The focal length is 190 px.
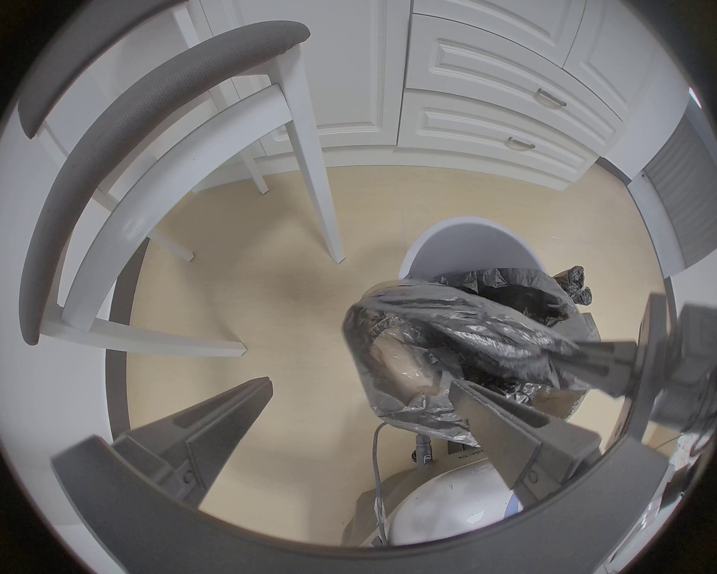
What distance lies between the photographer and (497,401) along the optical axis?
0.200 ft

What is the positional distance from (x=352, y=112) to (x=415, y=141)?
19.8 centimetres

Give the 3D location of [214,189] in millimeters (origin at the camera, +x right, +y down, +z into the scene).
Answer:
(-551, -376, 588)

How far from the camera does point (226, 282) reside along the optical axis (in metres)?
0.474

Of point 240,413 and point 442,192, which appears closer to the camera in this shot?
point 240,413

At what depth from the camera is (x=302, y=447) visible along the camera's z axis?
0.351 meters

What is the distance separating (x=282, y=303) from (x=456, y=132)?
671 mm

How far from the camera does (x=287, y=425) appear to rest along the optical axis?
0.368 m

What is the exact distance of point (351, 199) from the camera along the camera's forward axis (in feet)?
1.758

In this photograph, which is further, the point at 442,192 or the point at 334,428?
the point at 442,192

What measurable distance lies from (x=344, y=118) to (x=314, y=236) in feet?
1.087

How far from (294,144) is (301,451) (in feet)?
1.853

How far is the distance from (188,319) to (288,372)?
1.144ft

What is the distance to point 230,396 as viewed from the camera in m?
0.064

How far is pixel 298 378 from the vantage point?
39.9 centimetres

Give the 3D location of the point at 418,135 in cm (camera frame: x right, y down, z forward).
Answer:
(17.3, -43.0, 44.9)

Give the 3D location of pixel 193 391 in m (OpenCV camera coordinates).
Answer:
(-0.450, 0.286, 0.386)

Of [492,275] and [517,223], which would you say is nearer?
[492,275]

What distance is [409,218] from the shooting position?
0.510 metres

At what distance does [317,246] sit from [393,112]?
0.409 m

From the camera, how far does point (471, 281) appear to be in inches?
11.72

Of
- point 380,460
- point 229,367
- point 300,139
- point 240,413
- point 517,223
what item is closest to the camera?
point 240,413

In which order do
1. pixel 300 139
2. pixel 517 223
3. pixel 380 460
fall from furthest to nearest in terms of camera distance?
pixel 517 223
pixel 380 460
pixel 300 139
